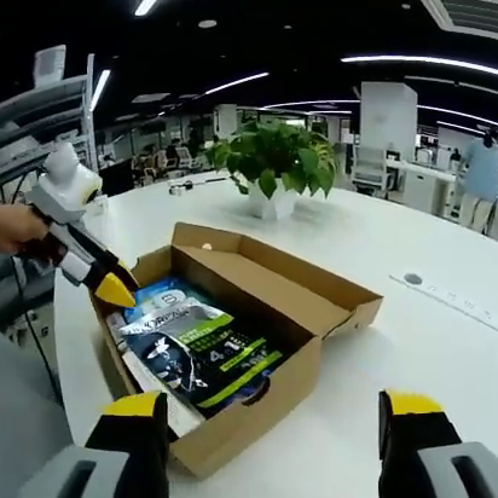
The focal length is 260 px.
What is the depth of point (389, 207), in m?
0.886
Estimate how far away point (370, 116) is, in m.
4.336
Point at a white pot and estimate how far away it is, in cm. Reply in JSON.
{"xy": [277, 208], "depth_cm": 72.3}
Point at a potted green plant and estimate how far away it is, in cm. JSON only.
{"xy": [274, 161], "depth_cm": 60.8}
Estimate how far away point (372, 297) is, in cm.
33.1
